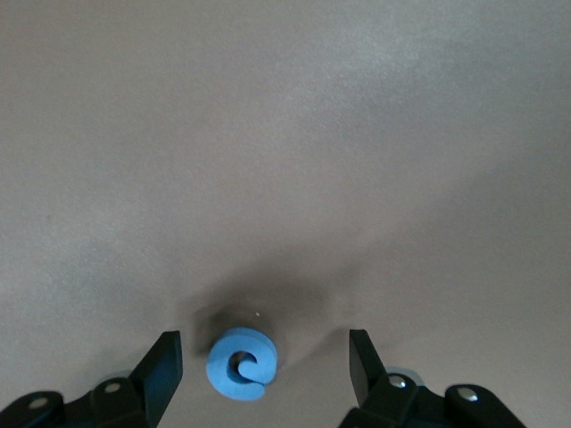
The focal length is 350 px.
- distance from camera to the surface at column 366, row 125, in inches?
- 6.0 inches.
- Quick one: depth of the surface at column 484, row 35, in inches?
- 5.9 inches.
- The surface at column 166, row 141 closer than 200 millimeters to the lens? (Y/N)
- Y.
